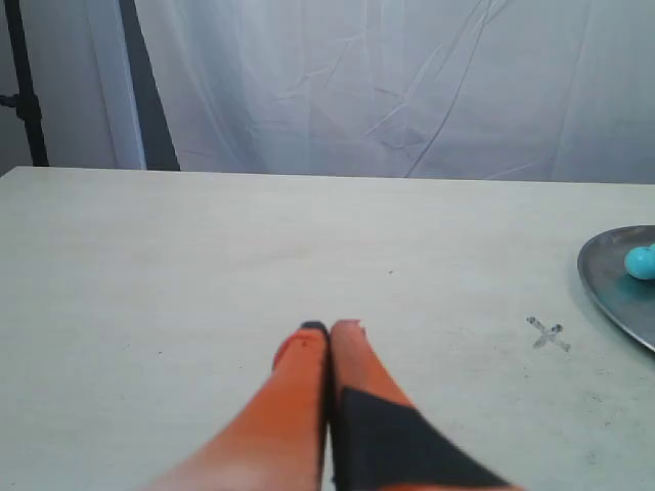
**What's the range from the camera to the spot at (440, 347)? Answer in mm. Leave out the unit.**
407

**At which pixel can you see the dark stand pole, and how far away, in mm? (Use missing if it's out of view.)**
(23, 83), 758 millimeters

